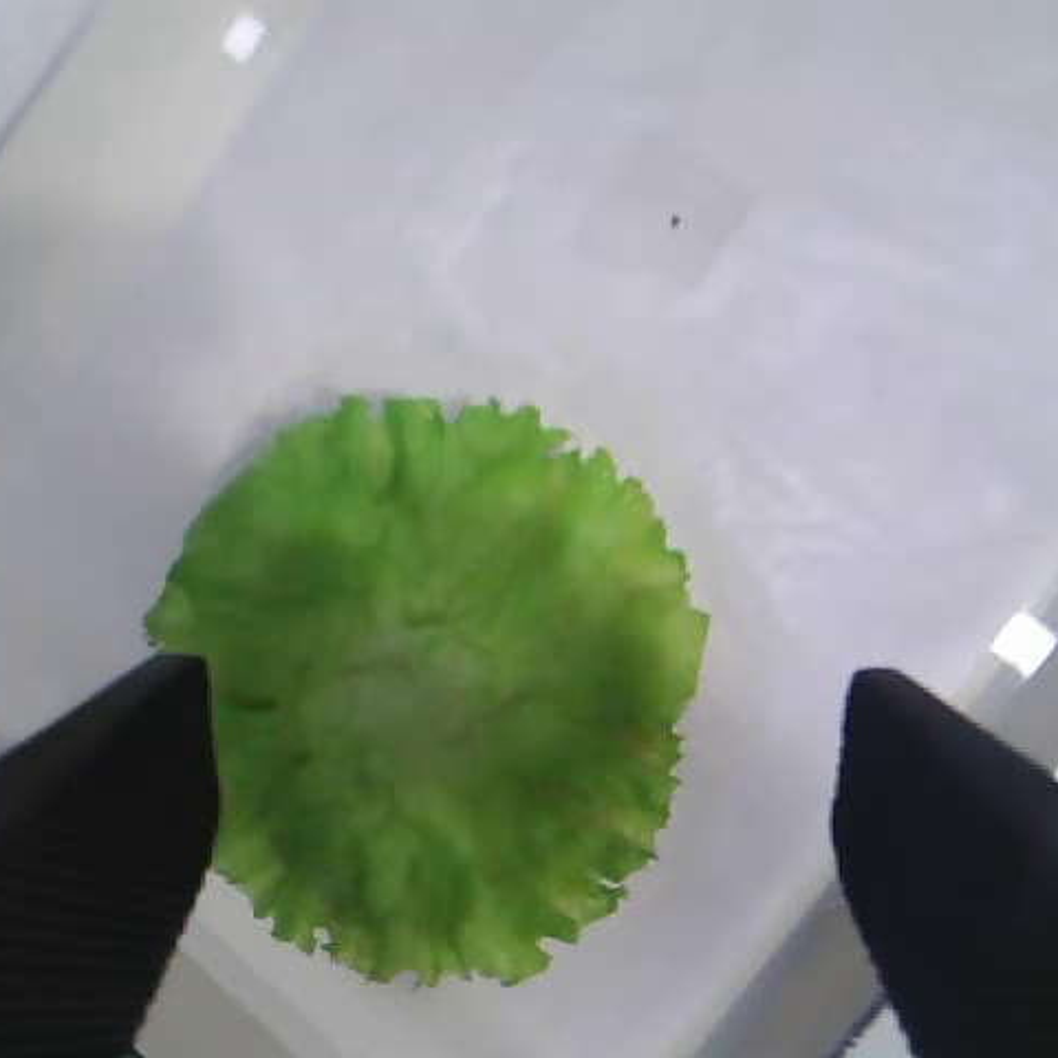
width of the frilly bright green lettuce leaf? -> 11.2 centimeters.
Let me know the depth of the frilly bright green lettuce leaf. -> 22.0 centimeters.
